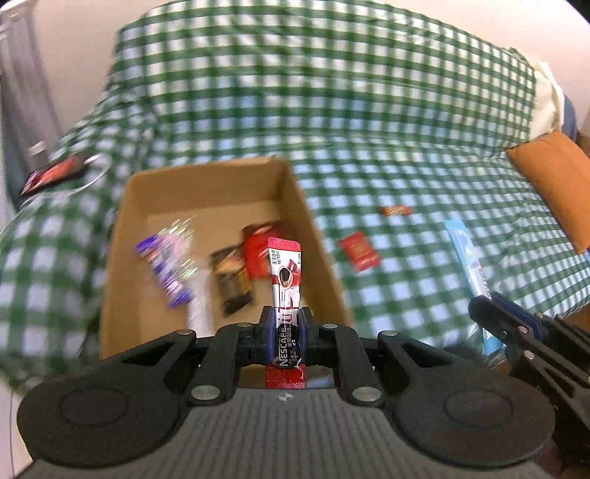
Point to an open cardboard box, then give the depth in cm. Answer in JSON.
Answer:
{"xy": [295, 192], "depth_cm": 43.6}

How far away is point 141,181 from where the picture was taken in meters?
0.42

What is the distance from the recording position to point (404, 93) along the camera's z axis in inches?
25.61

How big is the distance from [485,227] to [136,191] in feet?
2.57

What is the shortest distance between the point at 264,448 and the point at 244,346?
54 mm

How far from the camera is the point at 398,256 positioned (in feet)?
1.65

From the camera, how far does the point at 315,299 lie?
1.283ft

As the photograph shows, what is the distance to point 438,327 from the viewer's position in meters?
0.40

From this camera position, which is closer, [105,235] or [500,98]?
[105,235]

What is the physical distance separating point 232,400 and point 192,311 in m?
0.34

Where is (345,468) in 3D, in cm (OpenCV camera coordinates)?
(1.0, 4.0, 3.6)

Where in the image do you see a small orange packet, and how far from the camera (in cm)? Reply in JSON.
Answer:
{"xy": [396, 211], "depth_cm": 57.8}

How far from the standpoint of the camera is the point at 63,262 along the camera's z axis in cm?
28.3

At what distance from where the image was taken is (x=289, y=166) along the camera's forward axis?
1.470 ft

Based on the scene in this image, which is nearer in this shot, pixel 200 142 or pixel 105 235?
pixel 105 235

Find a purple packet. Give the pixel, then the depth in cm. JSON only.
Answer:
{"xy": [166, 269], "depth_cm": 37.8}

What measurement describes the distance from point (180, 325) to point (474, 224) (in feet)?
2.23

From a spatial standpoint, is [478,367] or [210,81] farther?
[210,81]

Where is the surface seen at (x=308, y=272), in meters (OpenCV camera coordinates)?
(0.032, 0.039, 0.409)

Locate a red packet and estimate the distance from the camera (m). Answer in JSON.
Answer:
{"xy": [254, 254], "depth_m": 0.432}

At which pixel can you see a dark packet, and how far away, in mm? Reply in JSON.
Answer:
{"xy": [232, 276], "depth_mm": 399}

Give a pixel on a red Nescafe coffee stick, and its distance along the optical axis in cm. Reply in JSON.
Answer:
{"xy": [285, 273], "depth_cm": 16.2}

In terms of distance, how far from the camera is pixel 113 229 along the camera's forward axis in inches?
16.19
